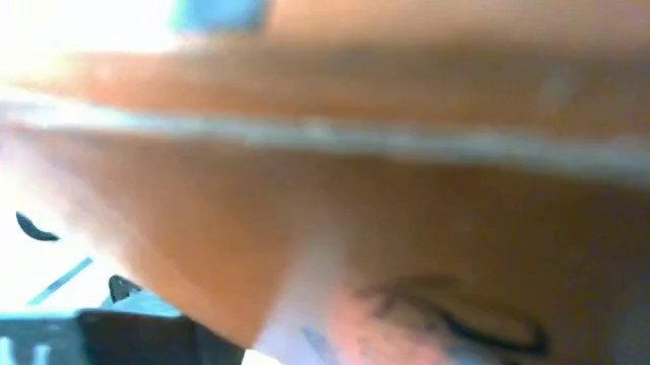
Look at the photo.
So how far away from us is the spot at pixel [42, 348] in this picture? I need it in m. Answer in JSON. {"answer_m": 0.037}
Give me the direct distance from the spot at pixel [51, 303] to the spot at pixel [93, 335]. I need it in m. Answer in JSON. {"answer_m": 1.979}
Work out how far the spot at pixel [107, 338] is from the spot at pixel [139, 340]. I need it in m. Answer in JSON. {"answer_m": 0.006}
